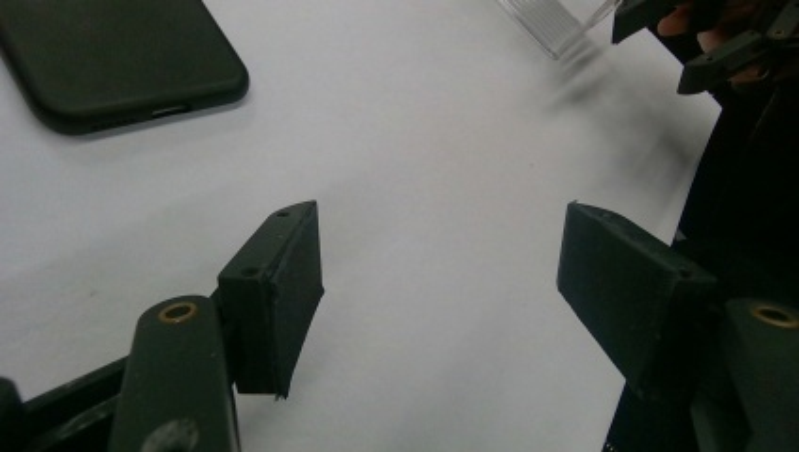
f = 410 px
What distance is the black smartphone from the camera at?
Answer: 15 centimeters
